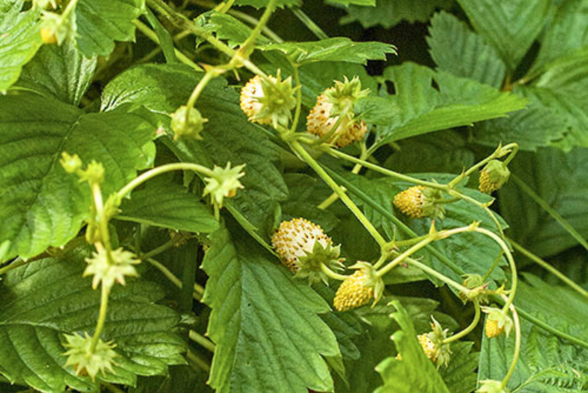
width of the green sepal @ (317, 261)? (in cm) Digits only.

1.3

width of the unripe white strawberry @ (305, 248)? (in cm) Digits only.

1.2

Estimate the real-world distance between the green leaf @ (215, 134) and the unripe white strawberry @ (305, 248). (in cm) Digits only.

3.5

